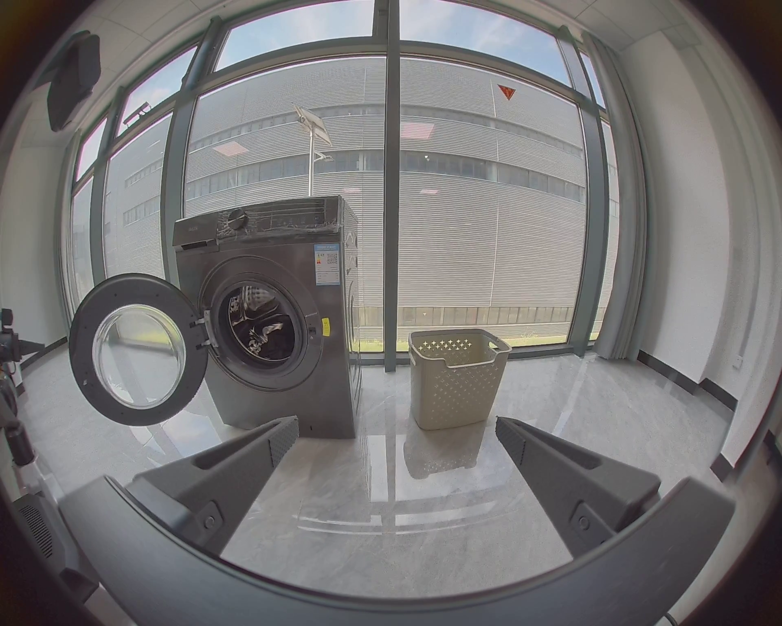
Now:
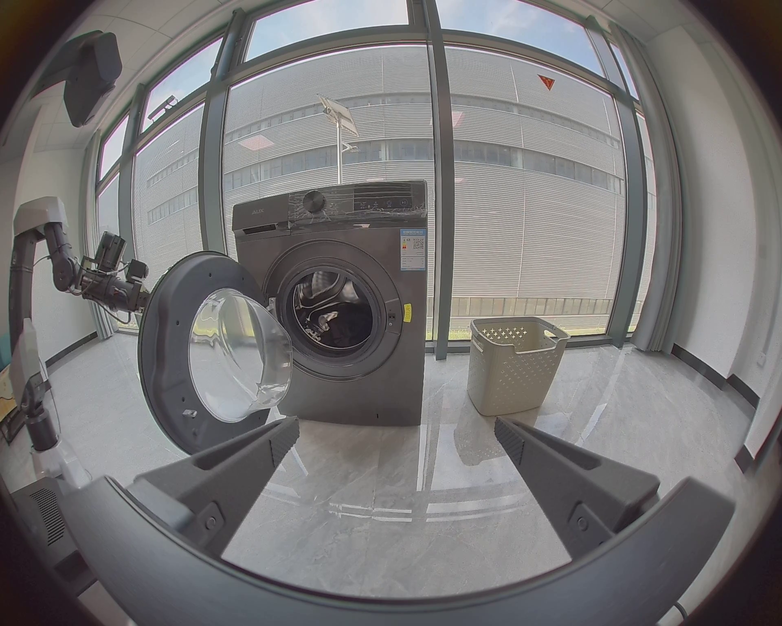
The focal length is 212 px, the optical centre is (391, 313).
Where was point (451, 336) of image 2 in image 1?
[400, 348]
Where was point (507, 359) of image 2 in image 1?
[440, 373]
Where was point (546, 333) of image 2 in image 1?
[491, 345]
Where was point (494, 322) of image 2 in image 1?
[436, 334]
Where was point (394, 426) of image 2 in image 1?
[330, 439]
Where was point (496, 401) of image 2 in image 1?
[434, 415]
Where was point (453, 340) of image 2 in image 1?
[402, 352]
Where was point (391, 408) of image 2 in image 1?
[324, 421]
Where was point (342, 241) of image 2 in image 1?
[263, 257]
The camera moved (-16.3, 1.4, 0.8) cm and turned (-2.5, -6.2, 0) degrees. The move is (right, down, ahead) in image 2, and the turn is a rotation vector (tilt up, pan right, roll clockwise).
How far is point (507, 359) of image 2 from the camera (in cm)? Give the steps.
In image 1: (440, 373)
Lens distortion: too large to triangulate
Depth by eye ≈ 66.9 cm
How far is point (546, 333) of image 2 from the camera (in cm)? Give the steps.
In image 1: (491, 345)
Lens distortion: too large to triangulate
Depth by eye ≈ 81.7 cm
